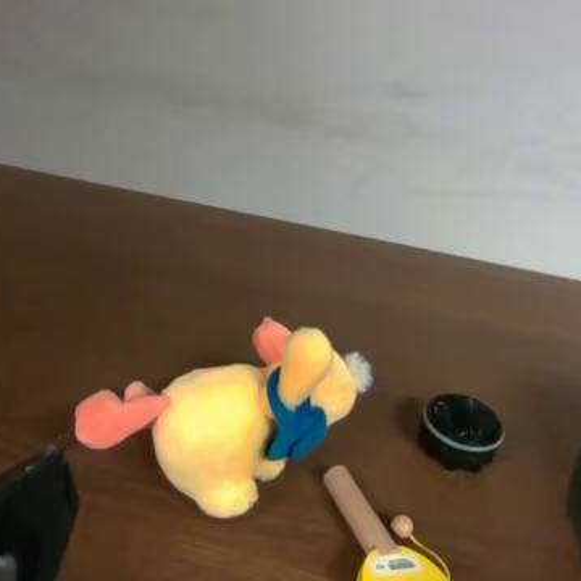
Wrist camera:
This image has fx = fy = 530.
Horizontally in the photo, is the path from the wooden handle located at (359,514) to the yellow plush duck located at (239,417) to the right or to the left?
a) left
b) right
a) left
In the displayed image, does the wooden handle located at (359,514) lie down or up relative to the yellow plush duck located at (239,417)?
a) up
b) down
b) down
